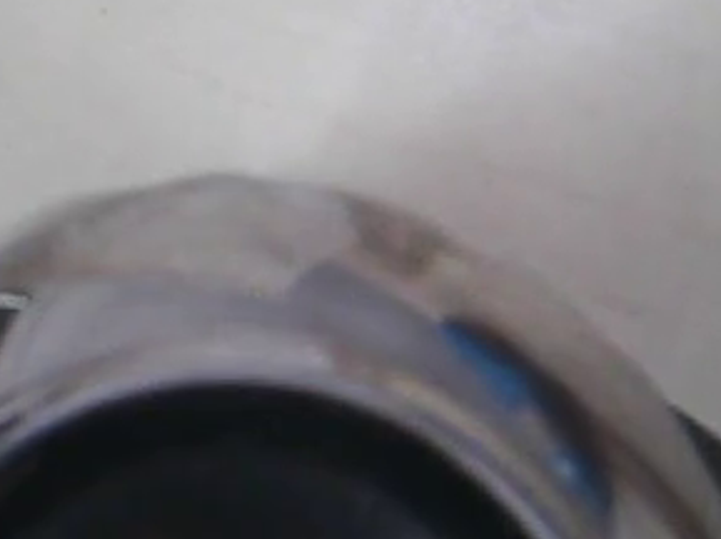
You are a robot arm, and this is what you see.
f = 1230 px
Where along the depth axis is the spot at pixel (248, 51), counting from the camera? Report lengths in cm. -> It's 15.3 cm away.
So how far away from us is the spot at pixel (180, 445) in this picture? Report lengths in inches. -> Looks like 3.1 in.
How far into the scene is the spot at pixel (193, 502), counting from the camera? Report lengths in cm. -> It's about 8.0 cm away.
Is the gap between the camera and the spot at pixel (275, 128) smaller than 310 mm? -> yes
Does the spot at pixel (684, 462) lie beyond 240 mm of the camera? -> no
